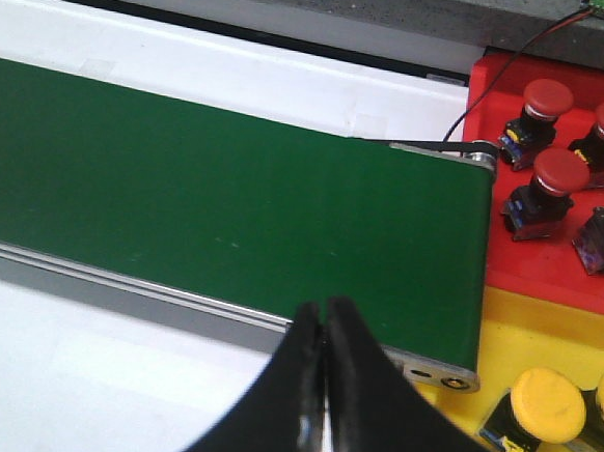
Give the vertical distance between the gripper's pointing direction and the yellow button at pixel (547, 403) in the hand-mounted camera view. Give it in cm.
12.1 cm down
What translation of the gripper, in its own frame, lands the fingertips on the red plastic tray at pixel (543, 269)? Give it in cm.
16.9 cm right, 11.9 cm down, 25.9 cm forward
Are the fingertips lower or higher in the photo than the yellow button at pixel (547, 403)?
higher
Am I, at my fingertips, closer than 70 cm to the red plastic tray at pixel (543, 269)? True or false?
true
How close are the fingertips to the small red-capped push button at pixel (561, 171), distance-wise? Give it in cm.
30.0 cm
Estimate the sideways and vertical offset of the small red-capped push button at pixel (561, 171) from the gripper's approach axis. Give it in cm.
16.5 cm right, 3.6 cm down
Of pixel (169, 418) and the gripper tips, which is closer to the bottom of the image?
pixel (169, 418)
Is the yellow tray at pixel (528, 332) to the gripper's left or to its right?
right
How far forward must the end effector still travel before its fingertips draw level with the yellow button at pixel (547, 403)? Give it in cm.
11.6 cm
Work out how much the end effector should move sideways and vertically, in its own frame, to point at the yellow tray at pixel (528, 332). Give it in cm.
14.6 cm right, 14.7 cm down
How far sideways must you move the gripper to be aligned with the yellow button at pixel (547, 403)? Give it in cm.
11.4 cm right
